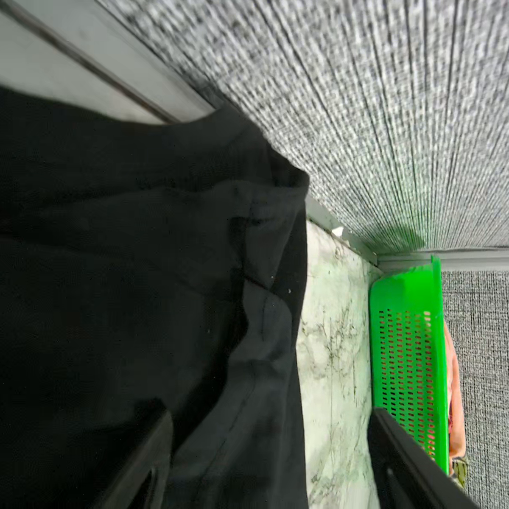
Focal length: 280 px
tool tip to the green basket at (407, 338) (centimetres): 36
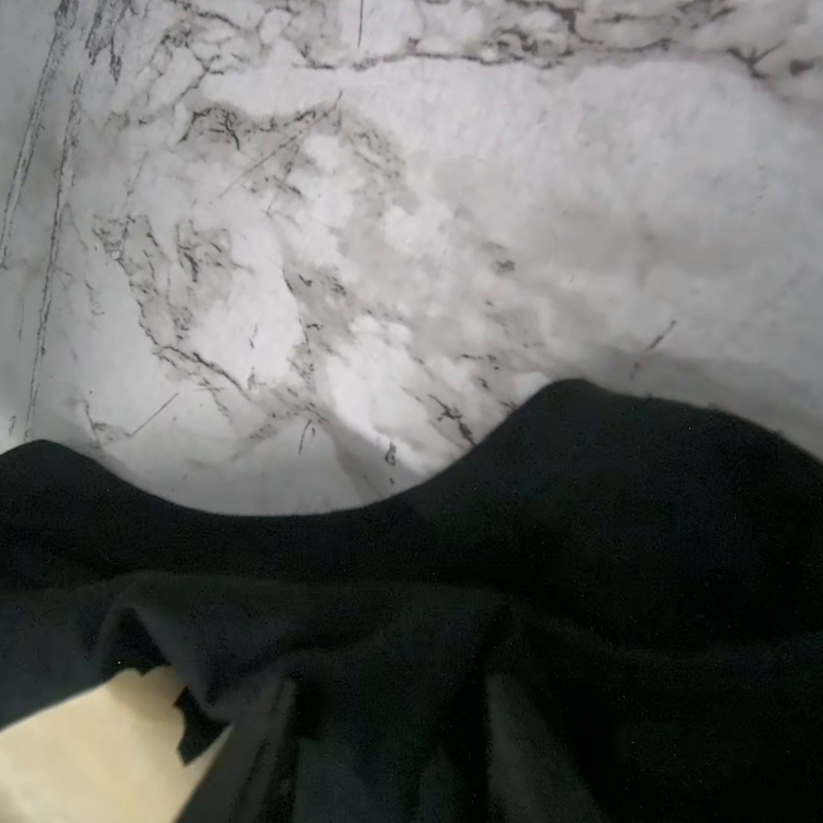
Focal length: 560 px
tool tip to the black cloth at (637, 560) (centimetres): 5
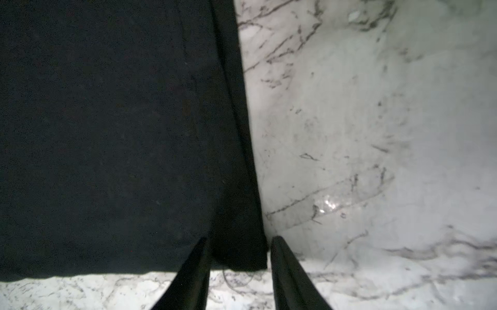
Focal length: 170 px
tool tip to the black cloth at (126, 158) (centimetres): 8
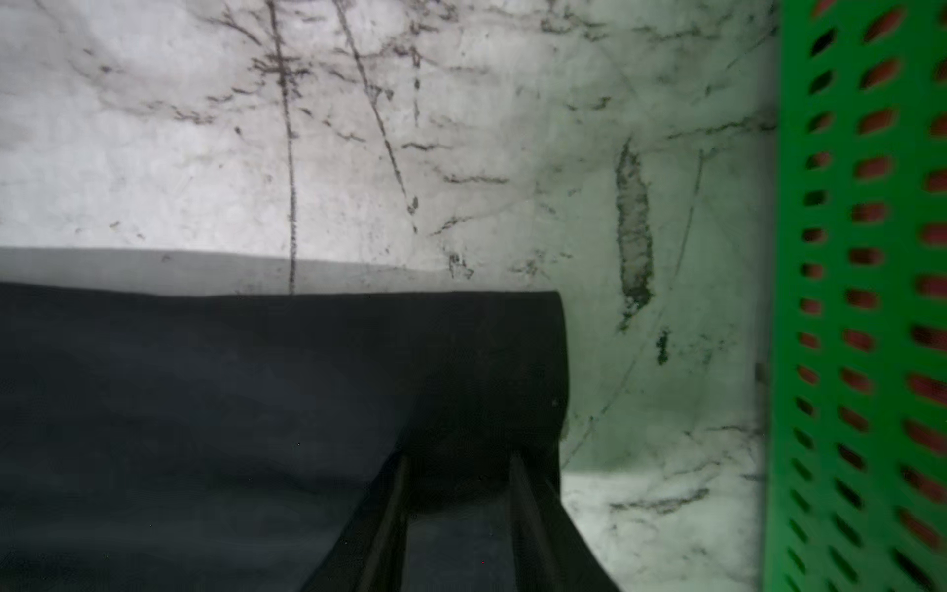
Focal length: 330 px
tool tip to the green basket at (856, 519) (centimetres): 9
